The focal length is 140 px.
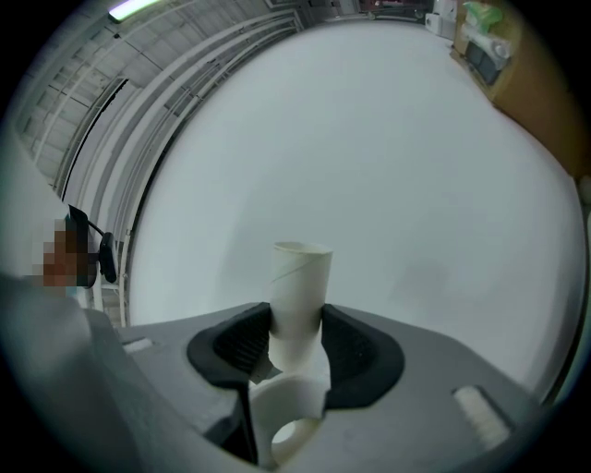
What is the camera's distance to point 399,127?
8.13 inches

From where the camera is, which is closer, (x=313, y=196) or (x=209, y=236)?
(x=313, y=196)

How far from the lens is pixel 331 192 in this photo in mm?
238

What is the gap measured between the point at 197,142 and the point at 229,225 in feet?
2.253

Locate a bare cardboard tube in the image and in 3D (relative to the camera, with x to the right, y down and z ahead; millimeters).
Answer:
(300, 276), at (3, 28, 91)

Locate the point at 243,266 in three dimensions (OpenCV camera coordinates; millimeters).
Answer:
(-112, 67, 278)

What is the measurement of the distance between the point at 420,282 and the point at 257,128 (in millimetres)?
563

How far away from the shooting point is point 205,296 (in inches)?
12.10

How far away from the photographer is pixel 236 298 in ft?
0.879

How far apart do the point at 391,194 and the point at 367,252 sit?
0.104m

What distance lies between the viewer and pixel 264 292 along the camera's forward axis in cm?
24.6

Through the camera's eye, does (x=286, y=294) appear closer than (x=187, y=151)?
Yes

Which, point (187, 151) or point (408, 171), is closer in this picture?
point (408, 171)

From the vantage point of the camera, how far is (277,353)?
102 mm

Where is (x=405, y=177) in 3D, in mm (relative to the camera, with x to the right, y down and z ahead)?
(185, -96, 191)

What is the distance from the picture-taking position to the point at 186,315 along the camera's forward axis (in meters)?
0.328

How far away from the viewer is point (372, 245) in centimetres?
19.5

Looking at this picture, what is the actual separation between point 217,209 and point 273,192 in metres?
0.184
